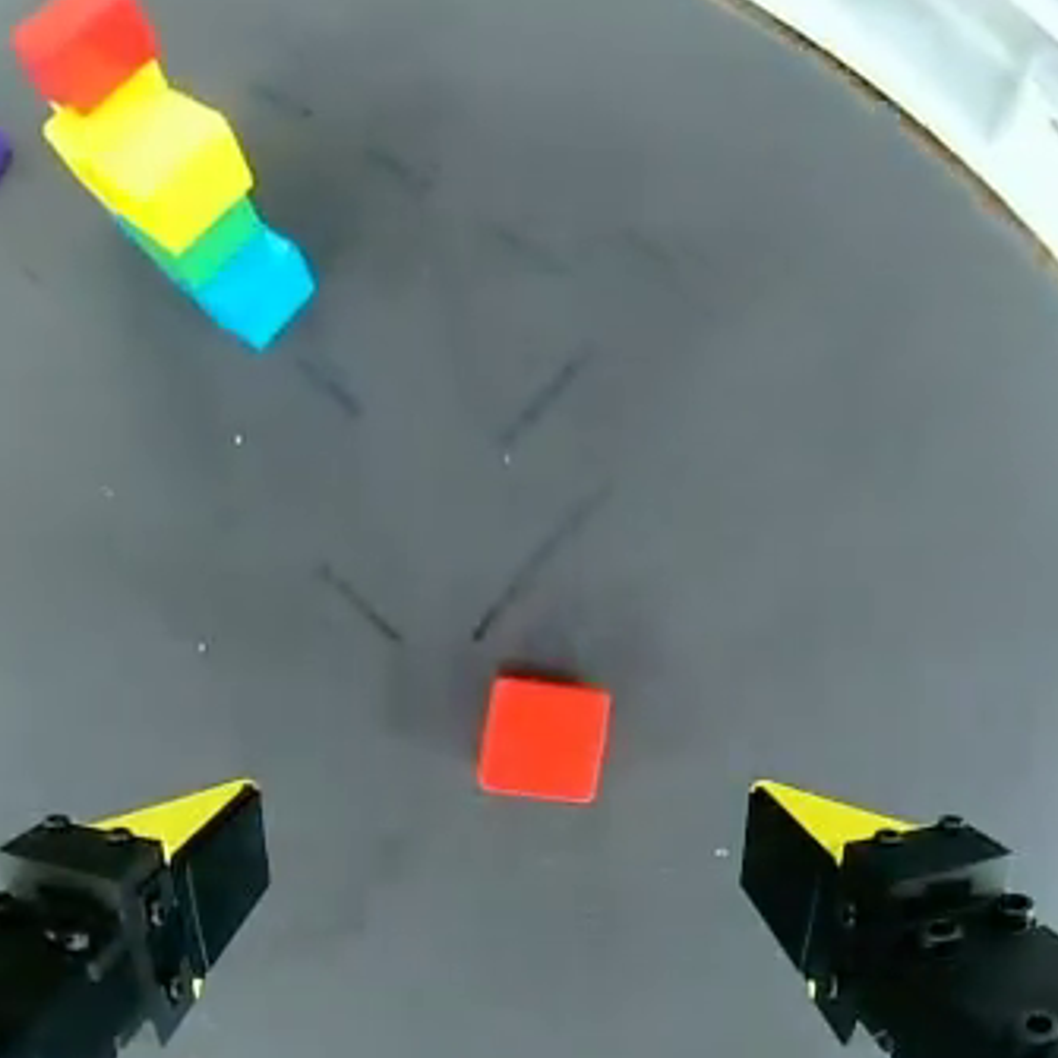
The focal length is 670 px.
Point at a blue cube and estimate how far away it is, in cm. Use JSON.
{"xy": [260, 288], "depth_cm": 18.8}
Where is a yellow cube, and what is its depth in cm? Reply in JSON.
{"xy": [153, 153], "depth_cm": 12.4}
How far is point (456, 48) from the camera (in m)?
0.235
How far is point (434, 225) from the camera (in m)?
0.220
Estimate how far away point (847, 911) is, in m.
0.069
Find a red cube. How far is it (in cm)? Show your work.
Pixel: (547, 724)
Edges: (485, 732), (604, 747)
Size in pixels = √((604 − 485)² + (747 − 732)²) = 120 px
Actual size ≈ 3.1 cm
Depth = focal length × actual size ÷ size in pixels = 670 × 3.1 ÷ 120 = 17.3 cm
